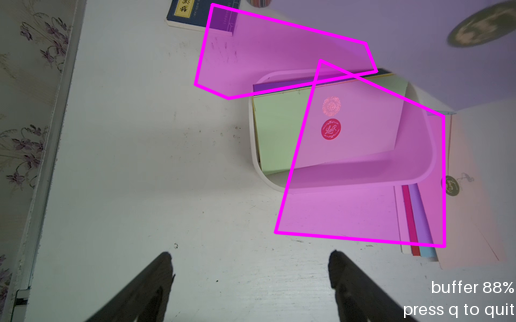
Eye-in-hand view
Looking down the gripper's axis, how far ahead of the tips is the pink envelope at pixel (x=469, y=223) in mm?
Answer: 142 millimetres.
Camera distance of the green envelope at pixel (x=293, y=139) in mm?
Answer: 254 millimetres.
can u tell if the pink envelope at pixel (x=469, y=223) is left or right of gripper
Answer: Right.
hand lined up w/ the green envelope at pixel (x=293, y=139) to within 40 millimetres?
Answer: No.
